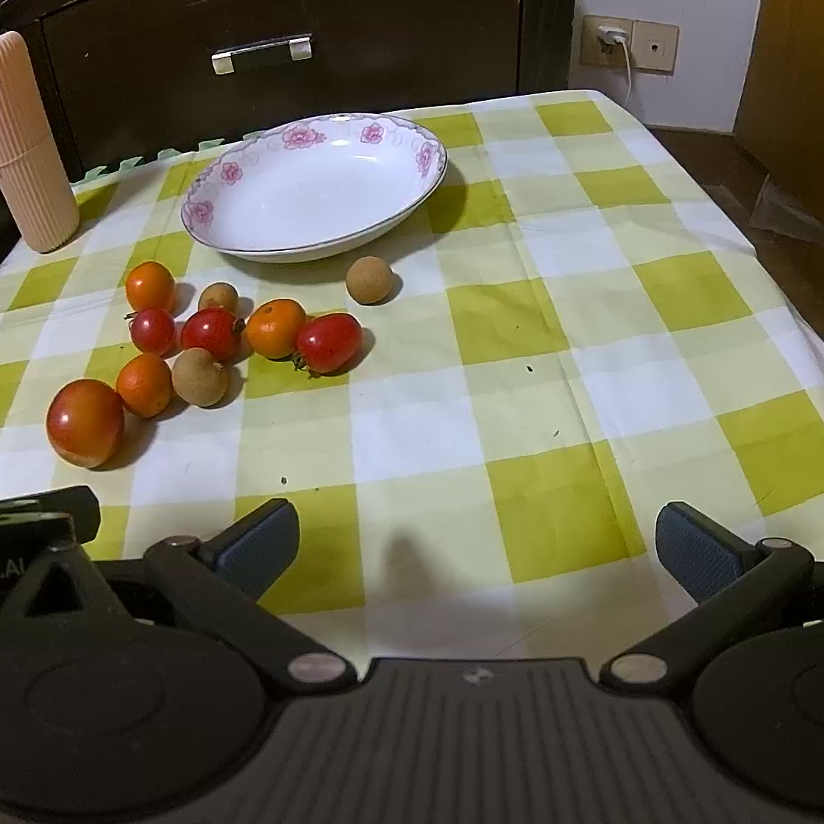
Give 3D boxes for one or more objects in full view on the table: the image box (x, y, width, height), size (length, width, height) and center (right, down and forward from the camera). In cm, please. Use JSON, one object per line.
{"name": "red tomato", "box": [295, 313, 67, 61], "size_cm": [3.3, 2.2, 2.2], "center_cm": [-4.1, -3.0, 26.6]}

